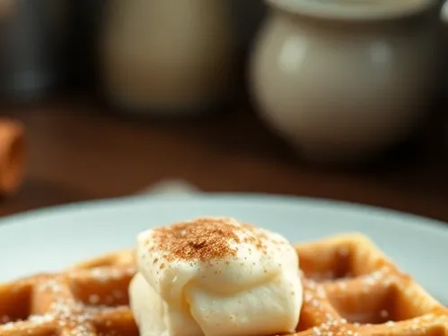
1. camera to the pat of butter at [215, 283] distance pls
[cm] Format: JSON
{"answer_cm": 50.9}
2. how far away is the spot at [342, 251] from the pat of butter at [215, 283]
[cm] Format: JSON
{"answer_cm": 9.4}
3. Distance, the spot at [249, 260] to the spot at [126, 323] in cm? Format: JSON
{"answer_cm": 4.9}
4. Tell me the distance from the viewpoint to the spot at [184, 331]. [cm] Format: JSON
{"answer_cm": 51.9}
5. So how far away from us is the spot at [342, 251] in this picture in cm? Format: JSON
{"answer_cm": 59.3}
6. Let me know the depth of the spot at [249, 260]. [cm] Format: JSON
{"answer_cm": 51.3}
